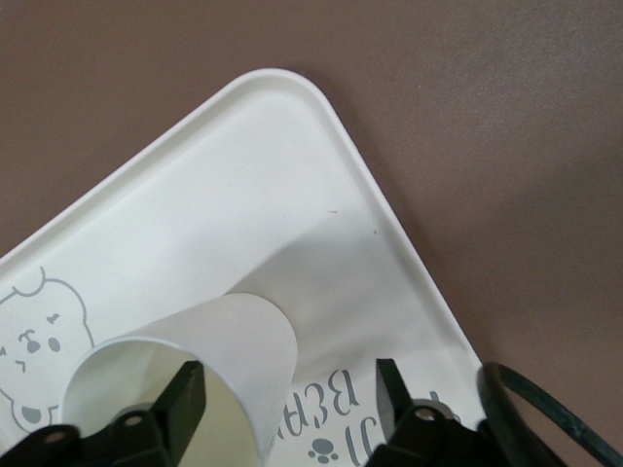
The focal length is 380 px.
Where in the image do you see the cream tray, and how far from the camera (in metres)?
column 293, row 165, 0.183 meters
